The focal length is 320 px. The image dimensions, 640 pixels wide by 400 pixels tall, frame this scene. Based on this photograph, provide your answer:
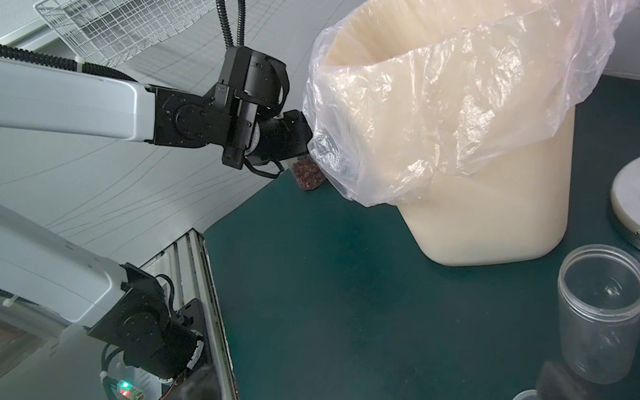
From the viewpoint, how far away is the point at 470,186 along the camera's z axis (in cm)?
27.5

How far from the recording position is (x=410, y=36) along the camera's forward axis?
38.5 centimetres

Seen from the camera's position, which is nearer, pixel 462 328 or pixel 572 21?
pixel 572 21

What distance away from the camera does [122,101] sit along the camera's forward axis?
14.10 inches

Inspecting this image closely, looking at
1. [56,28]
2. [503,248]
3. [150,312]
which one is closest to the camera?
[503,248]

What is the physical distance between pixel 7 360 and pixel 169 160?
48.0 cm

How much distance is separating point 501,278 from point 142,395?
1.627 ft

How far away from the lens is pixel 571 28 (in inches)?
6.90

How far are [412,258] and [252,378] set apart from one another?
9.86 inches

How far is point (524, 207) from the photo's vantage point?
284mm

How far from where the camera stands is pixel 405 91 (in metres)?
0.221

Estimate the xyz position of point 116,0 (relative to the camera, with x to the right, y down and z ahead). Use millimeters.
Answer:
(-297, -279, 549)

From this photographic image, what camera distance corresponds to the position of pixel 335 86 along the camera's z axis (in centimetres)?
24.9

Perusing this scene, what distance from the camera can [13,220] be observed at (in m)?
0.365

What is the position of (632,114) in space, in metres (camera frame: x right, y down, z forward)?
(0.461, -0.119, 0.406)

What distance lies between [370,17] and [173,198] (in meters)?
0.535

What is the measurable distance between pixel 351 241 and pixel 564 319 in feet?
1.044

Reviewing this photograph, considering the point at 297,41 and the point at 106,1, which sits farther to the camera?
the point at 297,41

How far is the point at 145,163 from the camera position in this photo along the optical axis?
0.681 meters

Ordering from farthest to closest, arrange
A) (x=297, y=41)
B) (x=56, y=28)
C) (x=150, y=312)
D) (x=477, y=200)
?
(x=297, y=41), (x=56, y=28), (x=150, y=312), (x=477, y=200)

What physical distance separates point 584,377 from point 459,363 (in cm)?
11.1

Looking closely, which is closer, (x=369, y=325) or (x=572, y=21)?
(x=572, y=21)

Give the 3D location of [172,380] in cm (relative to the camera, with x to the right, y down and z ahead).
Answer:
(-19.2, 22.8, 48.3)
